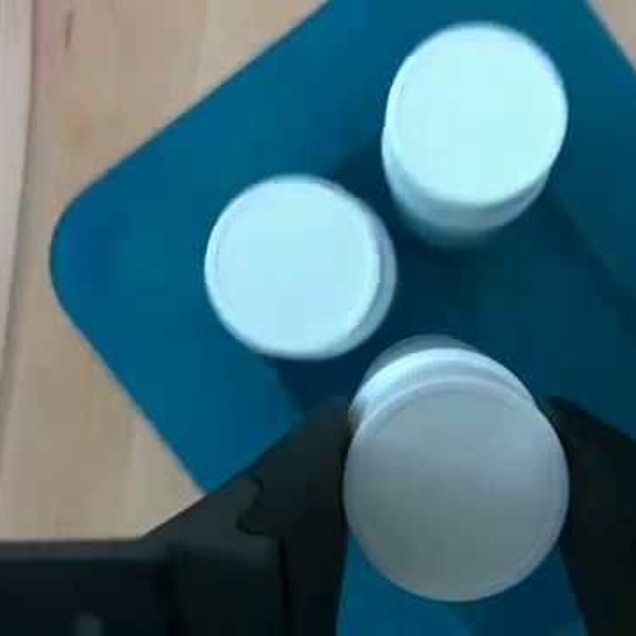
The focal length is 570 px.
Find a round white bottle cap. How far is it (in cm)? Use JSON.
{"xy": [302, 271], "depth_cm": 11.3}
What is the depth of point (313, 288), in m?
0.113
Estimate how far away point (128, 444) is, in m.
0.191
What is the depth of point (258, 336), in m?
0.114
